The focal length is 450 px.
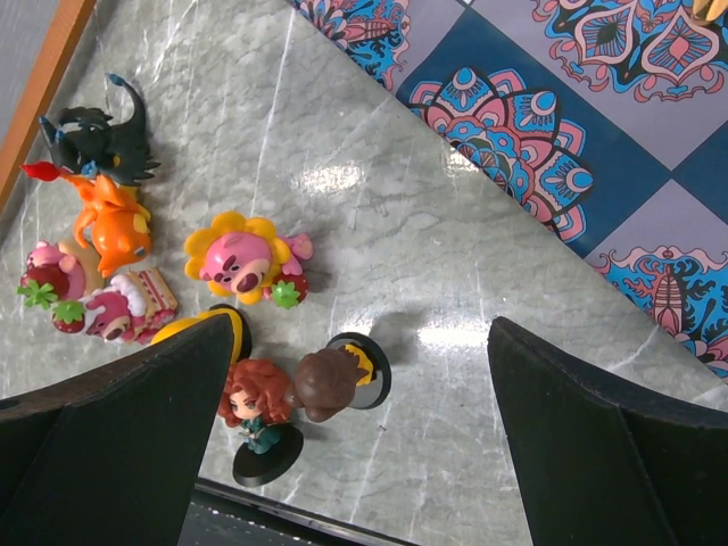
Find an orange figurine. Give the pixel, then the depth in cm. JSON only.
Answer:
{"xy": [109, 223], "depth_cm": 30.9}

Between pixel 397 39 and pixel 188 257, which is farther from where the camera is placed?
pixel 188 257

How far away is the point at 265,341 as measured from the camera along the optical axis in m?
0.30

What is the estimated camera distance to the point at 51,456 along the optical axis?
0.07 meters

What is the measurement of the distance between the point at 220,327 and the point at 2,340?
1.651ft

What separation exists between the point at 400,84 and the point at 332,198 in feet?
0.24

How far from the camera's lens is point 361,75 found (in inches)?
9.37

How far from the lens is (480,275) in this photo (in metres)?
0.22

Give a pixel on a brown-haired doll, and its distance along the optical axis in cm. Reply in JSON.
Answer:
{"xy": [327, 382], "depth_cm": 20.6}

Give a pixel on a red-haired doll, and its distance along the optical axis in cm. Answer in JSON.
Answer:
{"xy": [258, 407], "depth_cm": 26.7}

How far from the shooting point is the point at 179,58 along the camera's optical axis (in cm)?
30.1

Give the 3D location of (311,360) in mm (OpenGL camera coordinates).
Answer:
(-29, -42, -211)

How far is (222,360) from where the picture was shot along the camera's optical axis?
14.1 cm

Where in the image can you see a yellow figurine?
(238, 327)

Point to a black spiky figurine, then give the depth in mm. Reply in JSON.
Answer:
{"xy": [105, 127], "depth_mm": 306}

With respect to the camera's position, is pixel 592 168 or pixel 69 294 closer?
pixel 592 168

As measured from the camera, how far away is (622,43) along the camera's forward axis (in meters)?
0.18

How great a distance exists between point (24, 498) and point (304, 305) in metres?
0.21

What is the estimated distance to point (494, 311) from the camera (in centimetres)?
22.1

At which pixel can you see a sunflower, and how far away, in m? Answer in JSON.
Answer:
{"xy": [242, 261], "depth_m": 0.233}

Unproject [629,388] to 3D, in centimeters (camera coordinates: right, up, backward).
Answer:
(5.0, -2.3, -8.5)

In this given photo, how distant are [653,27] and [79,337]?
0.48 m

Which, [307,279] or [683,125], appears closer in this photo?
[683,125]
